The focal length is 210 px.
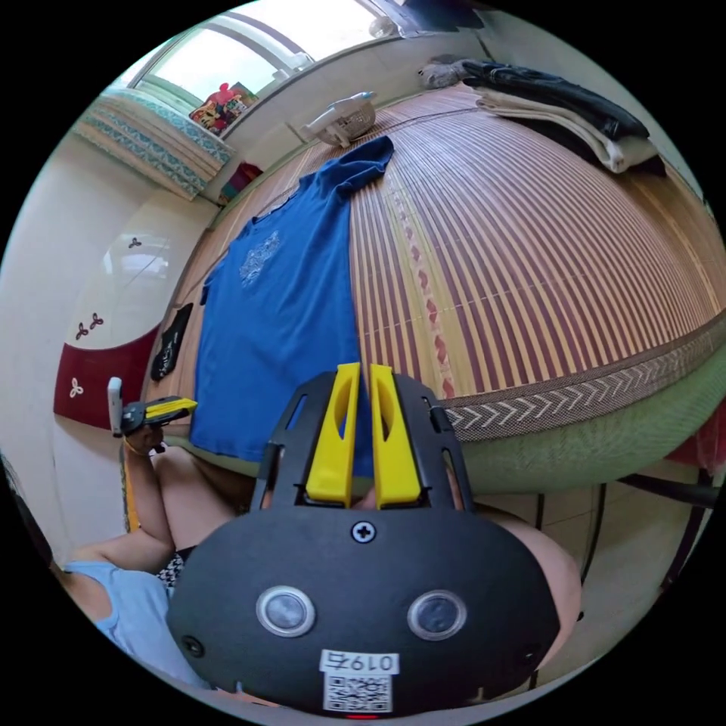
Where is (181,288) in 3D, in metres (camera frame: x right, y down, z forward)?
(-1.892, -0.817, 1.589)

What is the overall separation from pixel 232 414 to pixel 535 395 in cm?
65.1

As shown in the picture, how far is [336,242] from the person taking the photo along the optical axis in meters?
0.44

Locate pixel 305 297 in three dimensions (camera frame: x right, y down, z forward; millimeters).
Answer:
(-135, -158, 448)

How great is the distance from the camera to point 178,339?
1.04 meters

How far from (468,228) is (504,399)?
28.3cm

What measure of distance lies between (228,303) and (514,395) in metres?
0.87

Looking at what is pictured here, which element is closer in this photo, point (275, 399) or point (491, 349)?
point (491, 349)

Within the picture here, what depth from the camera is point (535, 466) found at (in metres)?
0.21

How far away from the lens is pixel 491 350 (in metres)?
0.24

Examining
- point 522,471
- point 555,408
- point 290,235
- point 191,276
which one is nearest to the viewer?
point 555,408

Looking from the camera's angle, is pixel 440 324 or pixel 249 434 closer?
pixel 440 324

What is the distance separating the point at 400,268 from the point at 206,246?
2.47 meters

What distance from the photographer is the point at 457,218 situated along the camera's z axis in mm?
304

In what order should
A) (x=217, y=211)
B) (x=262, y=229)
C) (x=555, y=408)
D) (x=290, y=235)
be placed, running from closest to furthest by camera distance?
(x=555, y=408) → (x=290, y=235) → (x=262, y=229) → (x=217, y=211)

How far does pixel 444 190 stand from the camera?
1.101 ft

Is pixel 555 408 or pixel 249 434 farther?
pixel 249 434

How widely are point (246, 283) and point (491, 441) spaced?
798 mm

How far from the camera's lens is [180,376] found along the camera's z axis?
34.63 inches

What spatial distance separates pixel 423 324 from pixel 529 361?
15.2 cm

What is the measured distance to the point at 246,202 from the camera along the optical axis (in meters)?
1.38

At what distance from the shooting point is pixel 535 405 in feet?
0.63

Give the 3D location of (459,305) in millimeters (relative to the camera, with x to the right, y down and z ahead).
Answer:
(130, -87, 272)
